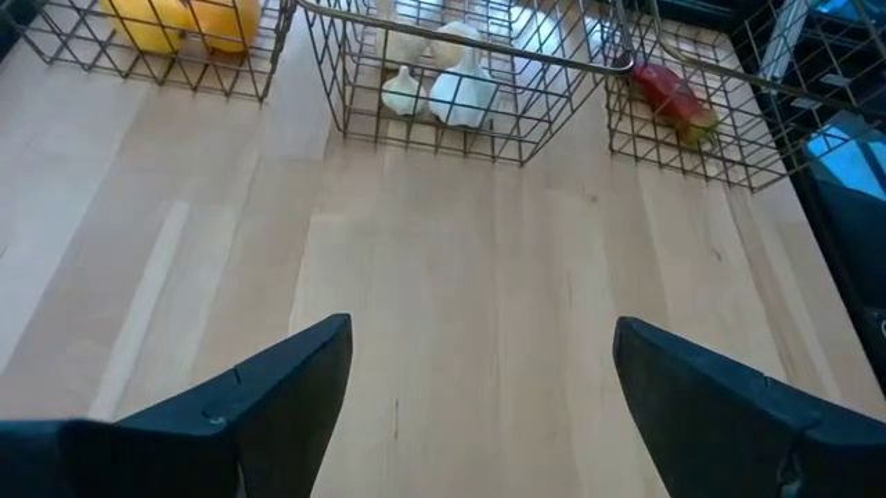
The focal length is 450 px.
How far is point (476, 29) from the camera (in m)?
0.46
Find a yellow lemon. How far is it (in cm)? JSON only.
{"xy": [208, 21], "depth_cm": 34.0}
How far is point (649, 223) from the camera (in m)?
0.39
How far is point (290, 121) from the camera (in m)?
0.35
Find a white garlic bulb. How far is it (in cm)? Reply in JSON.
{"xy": [402, 87], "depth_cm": 36.9}
